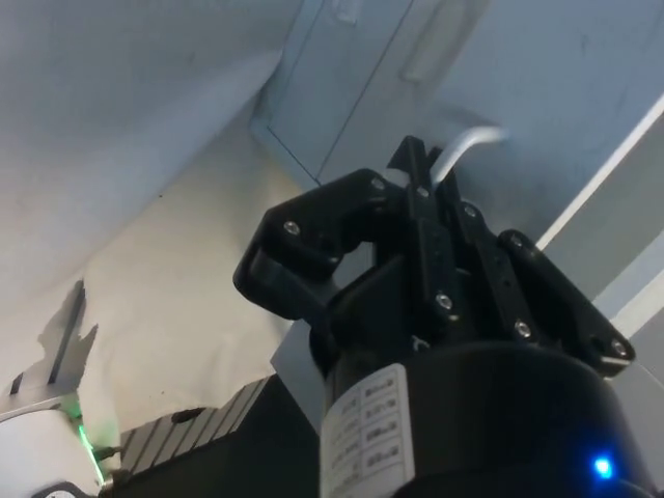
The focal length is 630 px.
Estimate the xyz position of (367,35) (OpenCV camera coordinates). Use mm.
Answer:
(26, -169, 478)

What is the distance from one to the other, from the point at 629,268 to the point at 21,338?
52.0 centimetres

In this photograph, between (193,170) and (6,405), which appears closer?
(193,170)

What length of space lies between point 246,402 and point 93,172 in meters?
0.693

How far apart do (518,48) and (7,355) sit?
0.519 m

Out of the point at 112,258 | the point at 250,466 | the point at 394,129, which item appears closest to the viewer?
the point at 394,129

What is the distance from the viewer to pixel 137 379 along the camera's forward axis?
811 millimetres

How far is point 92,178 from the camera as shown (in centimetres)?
51.3

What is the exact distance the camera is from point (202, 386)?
93.4 centimetres

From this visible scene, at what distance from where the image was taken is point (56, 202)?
0.510m

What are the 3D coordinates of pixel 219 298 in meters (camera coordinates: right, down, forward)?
(-0.142, 0.047, 0.784)

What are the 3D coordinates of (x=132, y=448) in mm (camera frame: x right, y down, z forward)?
(-307, 287, 967)

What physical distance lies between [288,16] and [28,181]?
0.243m

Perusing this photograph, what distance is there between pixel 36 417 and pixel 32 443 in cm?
3.1

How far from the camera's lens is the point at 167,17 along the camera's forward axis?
1.488ft

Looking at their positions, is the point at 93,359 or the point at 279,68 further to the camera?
the point at 93,359

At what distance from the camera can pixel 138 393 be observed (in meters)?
0.841

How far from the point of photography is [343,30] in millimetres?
493

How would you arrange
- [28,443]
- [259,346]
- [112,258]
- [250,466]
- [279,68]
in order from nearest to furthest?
[279,68] → [112,258] → [28,443] → [259,346] → [250,466]

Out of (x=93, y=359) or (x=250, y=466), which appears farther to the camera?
(x=250, y=466)

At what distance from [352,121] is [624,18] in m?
0.217

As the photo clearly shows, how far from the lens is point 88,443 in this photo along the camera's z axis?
742mm

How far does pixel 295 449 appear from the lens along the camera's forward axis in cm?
118.9
